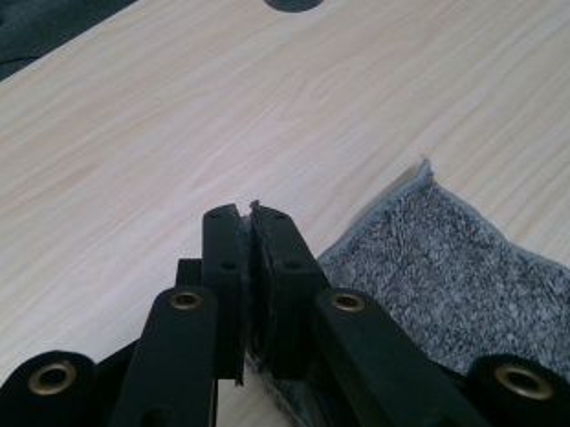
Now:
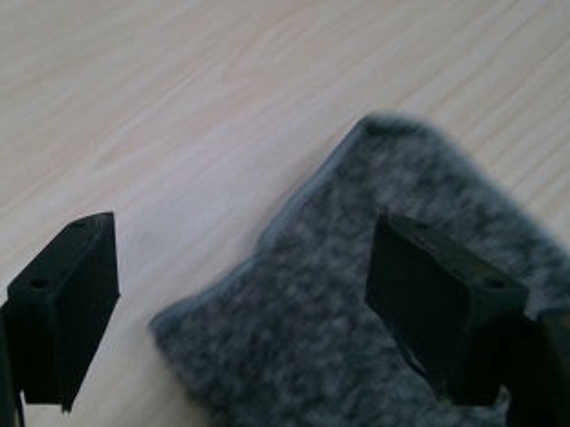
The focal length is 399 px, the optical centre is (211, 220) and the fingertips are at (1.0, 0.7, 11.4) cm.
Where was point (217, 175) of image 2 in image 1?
[284, 191]
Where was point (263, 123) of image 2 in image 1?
[315, 151]
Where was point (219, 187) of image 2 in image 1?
[286, 200]
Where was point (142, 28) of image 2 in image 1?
[214, 83]
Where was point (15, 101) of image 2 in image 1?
[123, 143]
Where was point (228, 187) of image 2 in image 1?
[293, 200]
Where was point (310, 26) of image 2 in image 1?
[345, 75]
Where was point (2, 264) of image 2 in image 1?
[128, 262]
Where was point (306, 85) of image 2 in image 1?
[346, 120]
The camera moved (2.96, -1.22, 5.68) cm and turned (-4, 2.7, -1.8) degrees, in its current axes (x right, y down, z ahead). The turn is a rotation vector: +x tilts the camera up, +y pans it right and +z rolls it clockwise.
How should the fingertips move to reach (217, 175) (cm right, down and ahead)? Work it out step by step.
In image 1: (284, 191)
Lens distortion: small
Without the rotation = (284, 191) rotated by (4, -2.7, 1.8) degrees = (266, 165)
Parallax in x = 266 - 217 = 49 px
Pixels from centre = 266 - 211 = 55 px
Depth = (focal length * move right - pixels from centre * move ahead) / parallax = (399 * 2.96 - 55 * 5.68) / 49 = (1181.04 - 312.4) / 49 = 868.64 / 49 = 17.7 cm
Right of the camera = (x - centre x) * depth / focal length = (217 - 211) * 17.7 / 399 = 0.3 cm
Down from the camera = (y - centre y) * depth / focal length = (175 - 220) * 17.7 / 399 = -2.0 cm
From the fingertips = (right, down, depth) - fingertips = (0.3, -2.0, 17.7) - (1.0, 0.7, 11.4) = (-0.7, -2.7, 6.3) cm
Between the fingers? no
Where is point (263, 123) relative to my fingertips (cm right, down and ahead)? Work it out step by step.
In image 1: (315, 151)
Lens distortion: small
Without the rotation = (315, 151) rotated by (4, -2.7, 1.8) degrees = (299, 126)
Parallax in x = 299 - 263 = 36 px
Pixels from centre = 299 - 211 = 88 px
Depth = (focal length * move right - pixels from centre * move ahead) / parallax = (399 * 2.96 - 88 * 5.68) / 36 = (1181.04 - 499.84) / 36 = 681.2 / 36 = 18.9 cm
Right of the camera = (x - centre x) * depth / focal length = (263 - 211) * 18.9 / 399 = 2.5 cm
Down from the camera = (y - centre y) * depth / focal length = (123 - 220) * 18.9 / 399 = -4.6 cm
From the fingertips = (right, down, depth) - fingertips = (2.5, -4.6, 18.9) - (1.0, 0.7, 11.4) = (1.5, -5.3, 7.5) cm
Between the fingers? no
